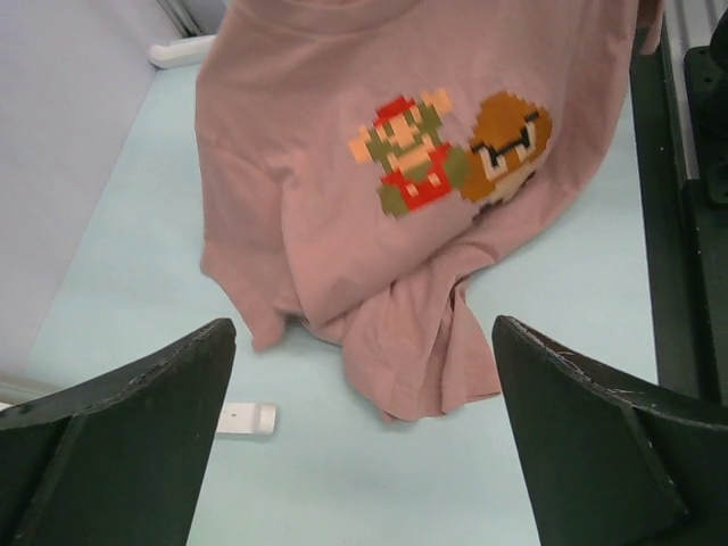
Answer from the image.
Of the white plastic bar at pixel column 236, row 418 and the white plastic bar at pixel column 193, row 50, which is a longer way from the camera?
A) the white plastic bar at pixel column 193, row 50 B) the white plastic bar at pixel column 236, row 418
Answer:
A
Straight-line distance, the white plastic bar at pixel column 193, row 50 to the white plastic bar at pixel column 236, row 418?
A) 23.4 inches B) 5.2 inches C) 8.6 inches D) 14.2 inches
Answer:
A
